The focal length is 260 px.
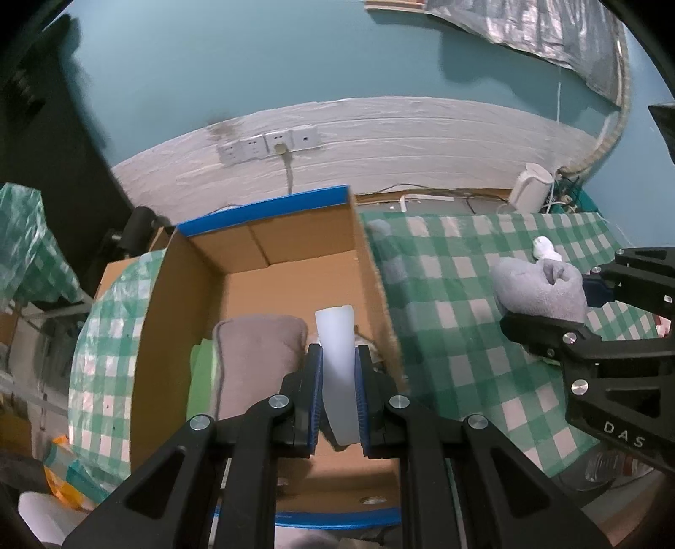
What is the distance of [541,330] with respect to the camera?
93 mm

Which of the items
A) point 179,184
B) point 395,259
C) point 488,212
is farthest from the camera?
point 488,212

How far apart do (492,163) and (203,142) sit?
3.488 feet

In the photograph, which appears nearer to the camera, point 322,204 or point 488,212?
point 322,204

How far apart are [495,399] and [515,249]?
24.3 centimetres

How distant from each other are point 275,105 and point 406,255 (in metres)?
0.639

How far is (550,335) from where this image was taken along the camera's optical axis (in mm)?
88

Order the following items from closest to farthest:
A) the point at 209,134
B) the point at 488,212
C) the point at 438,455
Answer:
the point at 438,455 → the point at 209,134 → the point at 488,212

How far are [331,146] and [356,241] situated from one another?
1.980 feet

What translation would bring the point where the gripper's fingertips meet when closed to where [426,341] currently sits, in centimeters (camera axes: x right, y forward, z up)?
(9.8, 13.3, -2.6)

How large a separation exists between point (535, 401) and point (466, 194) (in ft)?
3.022

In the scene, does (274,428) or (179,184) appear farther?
(179,184)

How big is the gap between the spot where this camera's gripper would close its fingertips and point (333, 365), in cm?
1.4

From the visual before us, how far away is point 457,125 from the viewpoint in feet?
2.238

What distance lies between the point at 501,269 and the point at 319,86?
742 mm

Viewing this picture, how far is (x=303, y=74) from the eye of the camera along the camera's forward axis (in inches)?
21.52

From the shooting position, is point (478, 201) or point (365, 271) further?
point (478, 201)

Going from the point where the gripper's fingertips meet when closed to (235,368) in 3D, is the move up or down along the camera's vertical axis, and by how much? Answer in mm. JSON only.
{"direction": "down", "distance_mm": 54}

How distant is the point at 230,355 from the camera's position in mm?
265

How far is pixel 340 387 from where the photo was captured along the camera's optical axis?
0.382ft

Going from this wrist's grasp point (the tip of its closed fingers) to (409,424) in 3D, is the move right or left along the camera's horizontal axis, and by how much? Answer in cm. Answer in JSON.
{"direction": "right", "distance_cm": 2.1}

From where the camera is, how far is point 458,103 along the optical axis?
2.010 ft

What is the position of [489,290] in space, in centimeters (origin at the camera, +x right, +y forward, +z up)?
(21.1, 31.2, -0.8)

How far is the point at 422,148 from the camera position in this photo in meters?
0.770

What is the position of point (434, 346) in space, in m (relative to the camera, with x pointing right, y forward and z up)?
(0.107, 0.262, -0.067)

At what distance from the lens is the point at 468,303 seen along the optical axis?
30.1 centimetres

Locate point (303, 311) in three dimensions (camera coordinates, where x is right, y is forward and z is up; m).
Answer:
(-0.040, 0.319, -0.034)
